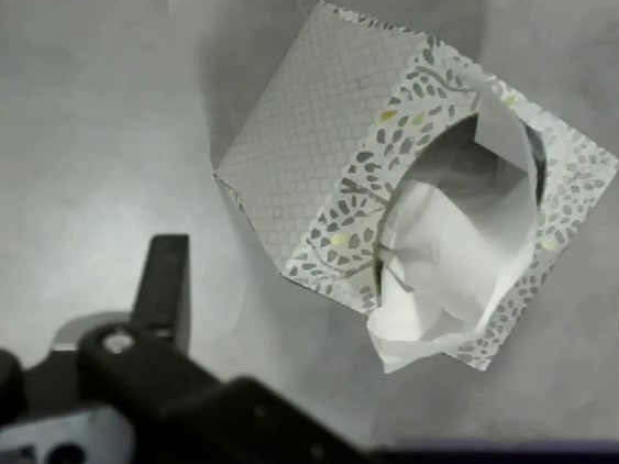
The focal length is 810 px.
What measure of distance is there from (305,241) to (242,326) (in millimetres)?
169

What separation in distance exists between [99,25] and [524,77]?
244mm

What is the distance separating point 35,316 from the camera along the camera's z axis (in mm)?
430

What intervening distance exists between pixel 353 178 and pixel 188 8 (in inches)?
5.81

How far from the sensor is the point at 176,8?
39.5 cm

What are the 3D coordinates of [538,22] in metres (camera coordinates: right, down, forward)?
(0.130, -0.120, 0.461)

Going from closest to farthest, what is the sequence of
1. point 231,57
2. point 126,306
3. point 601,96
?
point 231,57 → point 126,306 → point 601,96

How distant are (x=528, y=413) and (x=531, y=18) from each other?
268 millimetres

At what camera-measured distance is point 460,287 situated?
31.0 cm

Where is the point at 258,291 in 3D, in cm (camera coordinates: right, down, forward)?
(-3.0, 3.4, 46.7)

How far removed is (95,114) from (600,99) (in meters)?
0.300

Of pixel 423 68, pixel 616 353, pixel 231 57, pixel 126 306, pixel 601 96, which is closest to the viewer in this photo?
pixel 423 68

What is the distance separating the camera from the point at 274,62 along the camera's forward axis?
1.379 feet

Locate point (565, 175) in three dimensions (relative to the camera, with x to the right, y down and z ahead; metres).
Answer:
(0.107, -0.024, 0.343)

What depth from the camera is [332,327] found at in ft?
1.610

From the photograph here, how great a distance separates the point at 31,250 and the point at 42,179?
0.039 metres

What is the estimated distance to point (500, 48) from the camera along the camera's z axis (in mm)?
459

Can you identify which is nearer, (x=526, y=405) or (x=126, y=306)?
(x=126, y=306)

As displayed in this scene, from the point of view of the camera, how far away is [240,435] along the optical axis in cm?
9.0

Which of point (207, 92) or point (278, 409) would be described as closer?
point (278, 409)

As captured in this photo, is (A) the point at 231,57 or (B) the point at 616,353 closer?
(A) the point at 231,57

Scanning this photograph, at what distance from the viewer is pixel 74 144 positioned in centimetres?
40.3

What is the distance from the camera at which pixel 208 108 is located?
0.418 metres
